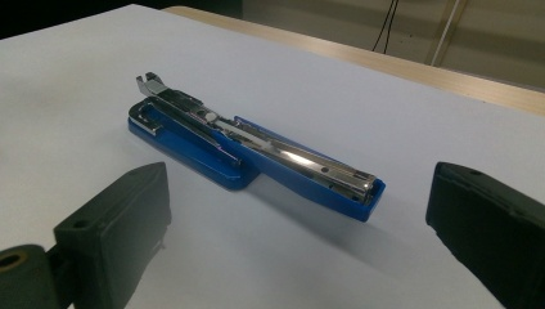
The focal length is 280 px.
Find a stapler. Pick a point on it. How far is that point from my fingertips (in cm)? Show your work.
Where the fingertips would meet: pixel (294, 170), depth ≈ 11.2 cm
Stapler: pixel (257, 151), depth ≈ 17.7 cm
Ahead = object depth - fingertip depth = 17.7 - 11.2 = 6.5 cm
Right of the fingertips ≈ -1.8 cm
Down from the fingertips ≈ -0.8 cm
Total distance = √(ahead² + right² + down²) = √(6.5² + (-1.8)² + (-0.8)²) = 6.8 cm
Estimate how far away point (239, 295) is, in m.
0.143
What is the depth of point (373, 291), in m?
0.144
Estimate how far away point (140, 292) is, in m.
0.144
